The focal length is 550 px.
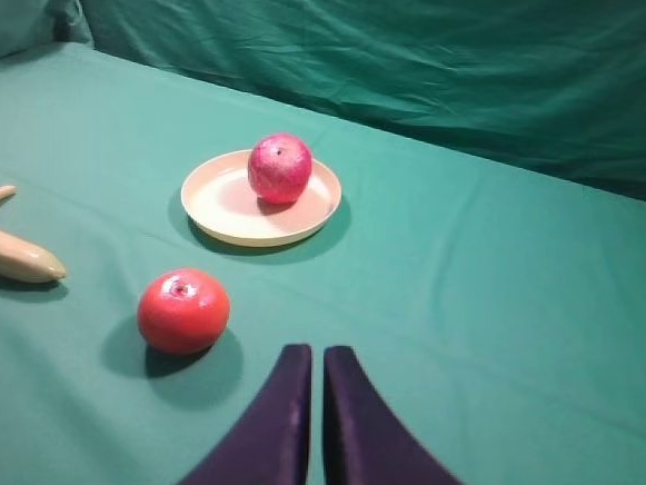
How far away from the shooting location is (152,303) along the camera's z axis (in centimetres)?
45.7

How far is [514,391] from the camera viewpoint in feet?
1.58

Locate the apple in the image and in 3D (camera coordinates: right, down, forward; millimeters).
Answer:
(279, 169), at (-46, -79, 612)

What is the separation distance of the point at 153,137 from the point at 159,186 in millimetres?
121

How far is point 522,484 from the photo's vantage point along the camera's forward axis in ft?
1.37

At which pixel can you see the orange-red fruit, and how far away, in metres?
(182, 312), 0.452 metres

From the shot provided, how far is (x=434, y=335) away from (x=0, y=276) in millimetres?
416

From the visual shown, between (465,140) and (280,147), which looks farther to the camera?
(465,140)

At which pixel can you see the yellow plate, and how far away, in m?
(212, 198), 0.662 m

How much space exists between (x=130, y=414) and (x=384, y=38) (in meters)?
0.58

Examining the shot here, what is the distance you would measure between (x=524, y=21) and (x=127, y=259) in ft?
1.76

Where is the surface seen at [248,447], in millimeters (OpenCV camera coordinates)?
(-11, 30, 83)

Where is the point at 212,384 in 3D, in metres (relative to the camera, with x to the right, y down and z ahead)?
(-0.089, 0.116, 0.466)

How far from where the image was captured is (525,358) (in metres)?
0.51

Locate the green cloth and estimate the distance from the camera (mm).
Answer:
[493, 285], 578 mm

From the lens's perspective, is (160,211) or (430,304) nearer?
(430,304)

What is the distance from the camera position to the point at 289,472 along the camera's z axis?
0.08 meters

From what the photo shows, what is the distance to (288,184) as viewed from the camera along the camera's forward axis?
0.62 meters

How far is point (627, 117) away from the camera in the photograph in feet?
2.29

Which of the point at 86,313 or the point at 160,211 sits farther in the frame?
the point at 160,211

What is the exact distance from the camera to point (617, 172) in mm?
739
